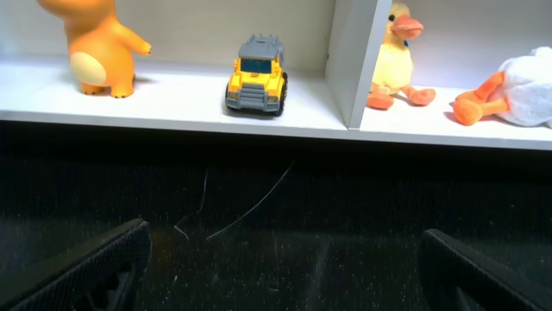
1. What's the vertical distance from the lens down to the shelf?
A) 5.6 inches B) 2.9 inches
A
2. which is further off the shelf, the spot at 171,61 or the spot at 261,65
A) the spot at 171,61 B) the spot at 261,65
B
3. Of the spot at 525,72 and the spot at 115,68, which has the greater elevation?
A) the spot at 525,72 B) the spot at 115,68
A
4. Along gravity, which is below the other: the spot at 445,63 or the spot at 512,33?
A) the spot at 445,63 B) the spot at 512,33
A
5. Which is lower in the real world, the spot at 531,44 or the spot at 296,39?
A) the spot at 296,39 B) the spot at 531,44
A
